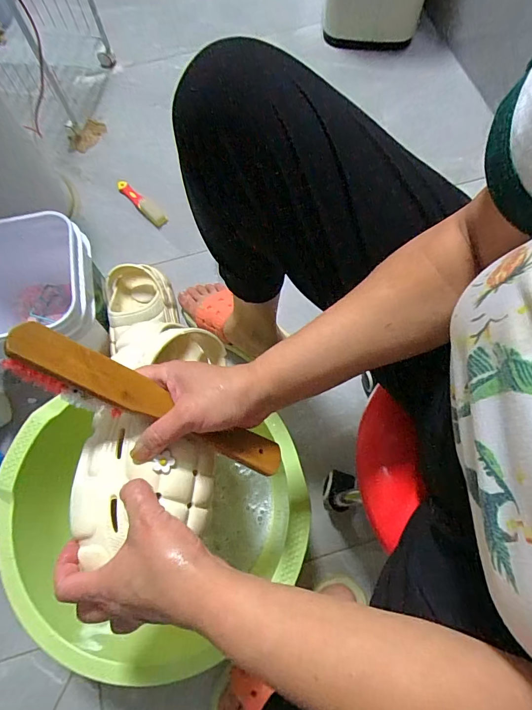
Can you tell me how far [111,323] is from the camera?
2.113 ft

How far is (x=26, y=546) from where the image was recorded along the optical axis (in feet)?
1.555

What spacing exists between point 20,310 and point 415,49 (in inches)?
43.00

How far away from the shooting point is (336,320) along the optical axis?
12.51 inches

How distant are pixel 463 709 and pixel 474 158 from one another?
0.992 metres

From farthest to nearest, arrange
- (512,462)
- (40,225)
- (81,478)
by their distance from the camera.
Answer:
(40,225)
(81,478)
(512,462)

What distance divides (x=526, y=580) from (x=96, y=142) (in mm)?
1076

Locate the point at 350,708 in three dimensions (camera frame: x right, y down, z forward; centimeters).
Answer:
(4.5, 18.9, 20.8)

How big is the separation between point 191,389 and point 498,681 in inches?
10.19

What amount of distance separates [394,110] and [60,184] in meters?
0.785

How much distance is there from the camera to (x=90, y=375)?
307 millimetres

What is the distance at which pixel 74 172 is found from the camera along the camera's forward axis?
86.9 centimetres

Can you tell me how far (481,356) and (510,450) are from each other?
0.168 ft

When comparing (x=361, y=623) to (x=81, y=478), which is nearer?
(x=361, y=623)

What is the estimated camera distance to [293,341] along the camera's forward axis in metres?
0.322

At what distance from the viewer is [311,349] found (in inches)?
12.37

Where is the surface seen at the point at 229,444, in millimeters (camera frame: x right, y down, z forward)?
(-33, 79, 345)

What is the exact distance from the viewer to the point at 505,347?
0.642ft

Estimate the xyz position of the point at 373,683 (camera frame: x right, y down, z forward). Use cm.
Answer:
(5.8, 17.8, 21.0)

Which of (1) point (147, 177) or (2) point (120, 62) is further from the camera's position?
(2) point (120, 62)

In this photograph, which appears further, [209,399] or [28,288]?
[28,288]

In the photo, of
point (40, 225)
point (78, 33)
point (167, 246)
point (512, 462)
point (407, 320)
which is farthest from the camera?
point (78, 33)

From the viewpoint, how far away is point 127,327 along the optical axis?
641 mm
